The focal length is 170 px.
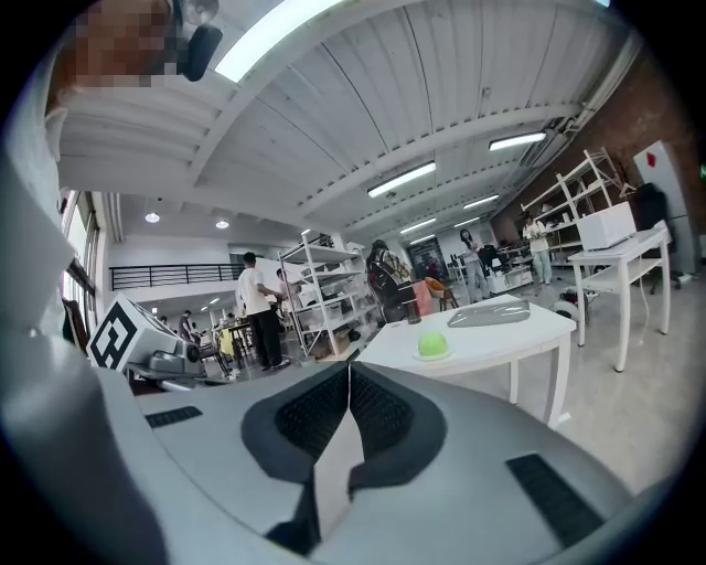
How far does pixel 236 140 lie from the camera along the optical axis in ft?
4.182

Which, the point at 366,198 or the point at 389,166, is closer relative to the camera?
the point at 389,166

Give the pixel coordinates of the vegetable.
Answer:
(430, 345)

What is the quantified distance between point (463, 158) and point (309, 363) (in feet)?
15.127

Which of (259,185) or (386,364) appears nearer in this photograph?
(386,364)

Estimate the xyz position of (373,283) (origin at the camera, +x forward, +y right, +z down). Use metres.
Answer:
(1.805, 0.239, 0.042)

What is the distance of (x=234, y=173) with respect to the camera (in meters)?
1.713

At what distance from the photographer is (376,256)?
73.09 inches

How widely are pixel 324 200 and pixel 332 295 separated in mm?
1675

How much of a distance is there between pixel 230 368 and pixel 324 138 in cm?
400.2

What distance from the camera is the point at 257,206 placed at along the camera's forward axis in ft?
7.651

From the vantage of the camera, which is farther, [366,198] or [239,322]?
[366,198]

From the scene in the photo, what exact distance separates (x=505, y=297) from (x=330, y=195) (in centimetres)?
280.0

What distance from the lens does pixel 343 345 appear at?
252.8 centimetres

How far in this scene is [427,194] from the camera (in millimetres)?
3745

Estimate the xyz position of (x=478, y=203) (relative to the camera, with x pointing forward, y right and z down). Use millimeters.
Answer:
(4163, 3915, -2338)

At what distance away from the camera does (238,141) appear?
1303 millimetres

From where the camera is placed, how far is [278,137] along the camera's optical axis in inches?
57.70
